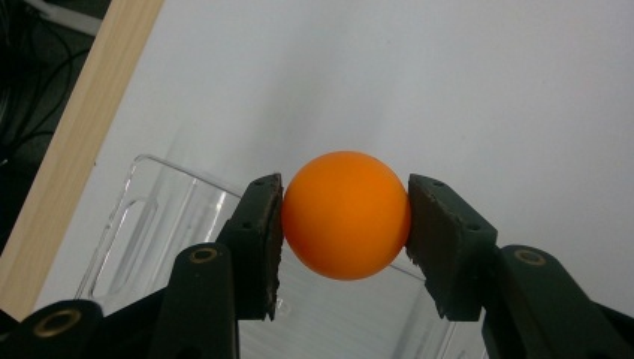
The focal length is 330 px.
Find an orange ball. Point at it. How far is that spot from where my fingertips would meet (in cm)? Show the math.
Where the fingertips would meet: pixel (344, 201), depth: about 11.4 cm
Orange ball: pixel (346, 204), depth: about 7.9 cm
Ahead = object depth - fingertip depth = 7.9 - 11.4 = -3.5 cm
Right of the fingertips: about -0.3 cm
Down from the fingertips: about -0.2 cm
Total distance = sqrt(ahead^2 + right^2 + down^2) = sqrt((-3.5)^2 + (-0.3)^2 + (-0.2)^2) = 3.5 cm
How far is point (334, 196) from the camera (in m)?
0.080
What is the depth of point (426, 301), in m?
0.254
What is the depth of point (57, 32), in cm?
134.2
